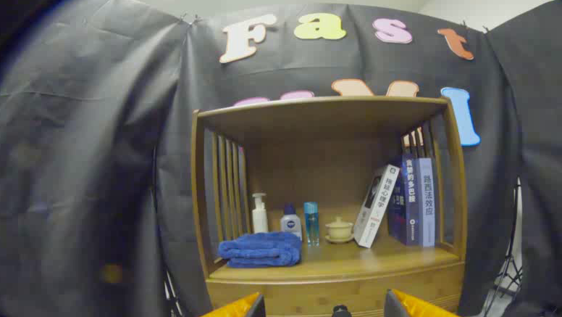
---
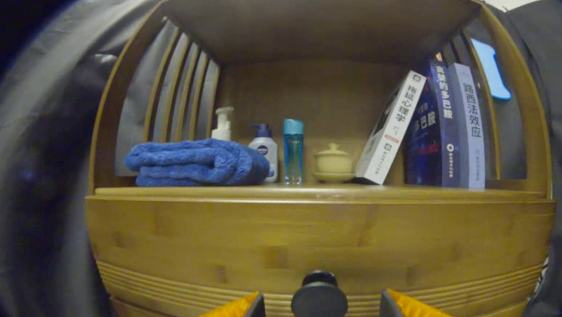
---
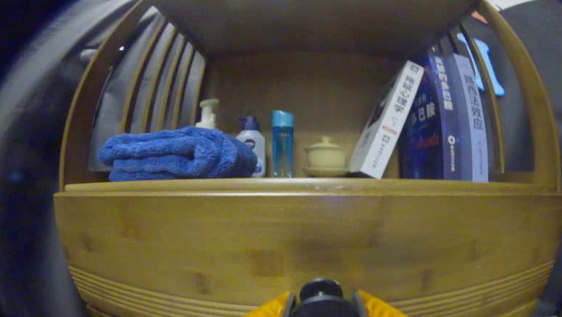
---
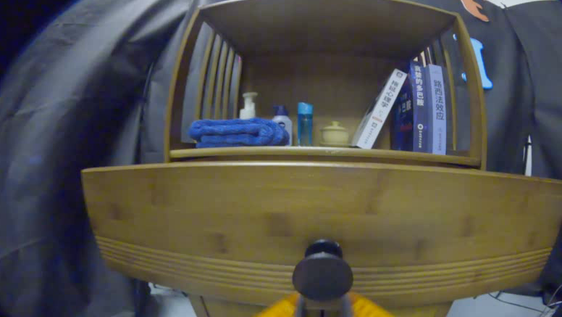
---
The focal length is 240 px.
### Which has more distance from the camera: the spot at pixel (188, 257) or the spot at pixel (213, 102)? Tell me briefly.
The farther one is the spot at pixel (213, 102).

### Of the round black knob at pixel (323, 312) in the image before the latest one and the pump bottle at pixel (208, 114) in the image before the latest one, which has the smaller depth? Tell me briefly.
The round black knob, it seems.

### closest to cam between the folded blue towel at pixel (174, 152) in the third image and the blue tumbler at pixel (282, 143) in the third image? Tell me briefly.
The folded blue towel is in front.

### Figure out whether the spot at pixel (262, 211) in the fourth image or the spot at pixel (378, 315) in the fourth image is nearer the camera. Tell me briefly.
the spot at pixel (378, 315) in the fourth image

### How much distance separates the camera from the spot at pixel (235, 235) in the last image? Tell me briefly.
It's about 16.5 cm away.

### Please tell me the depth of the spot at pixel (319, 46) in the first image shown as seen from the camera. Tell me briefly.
It's roughly 92.7 cm from the lens.

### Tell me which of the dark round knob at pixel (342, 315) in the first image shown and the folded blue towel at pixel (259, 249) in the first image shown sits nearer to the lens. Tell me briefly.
Should be the dark round knob.

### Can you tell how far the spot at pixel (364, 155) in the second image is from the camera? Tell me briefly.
Roughly 45.4 cm from the viewpoint.

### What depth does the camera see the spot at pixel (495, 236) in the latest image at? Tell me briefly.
Close to 13.0 cm.

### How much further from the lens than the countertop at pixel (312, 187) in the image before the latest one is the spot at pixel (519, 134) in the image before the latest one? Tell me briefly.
Estimated 35.6 cm.

